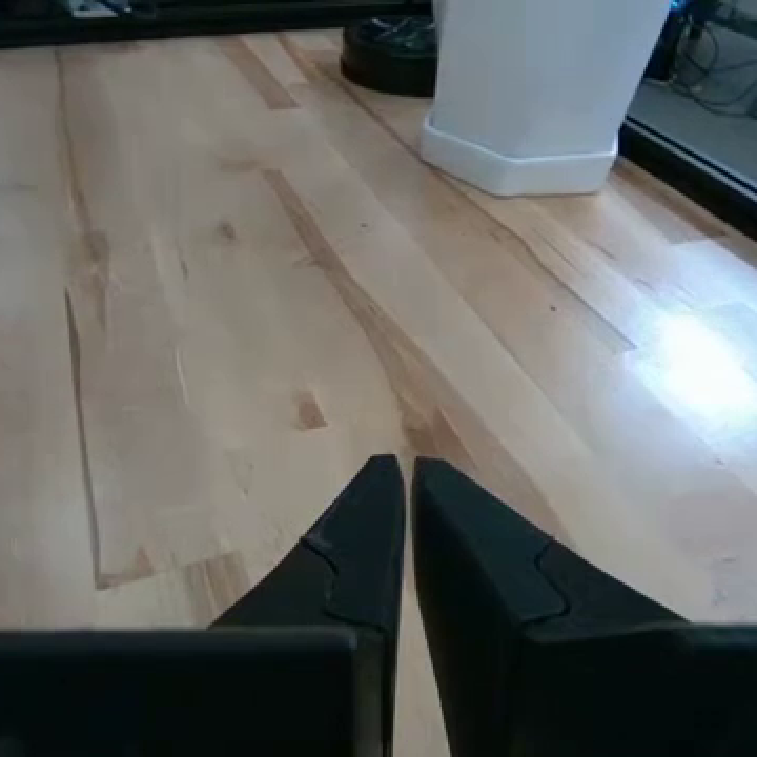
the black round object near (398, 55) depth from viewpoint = 0.517 meters
